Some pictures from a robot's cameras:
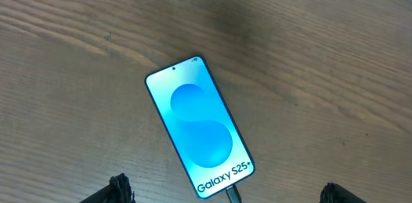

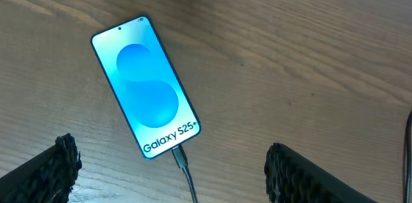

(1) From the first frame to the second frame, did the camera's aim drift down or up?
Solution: down
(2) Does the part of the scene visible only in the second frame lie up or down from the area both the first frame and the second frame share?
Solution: down
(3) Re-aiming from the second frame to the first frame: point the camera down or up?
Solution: up
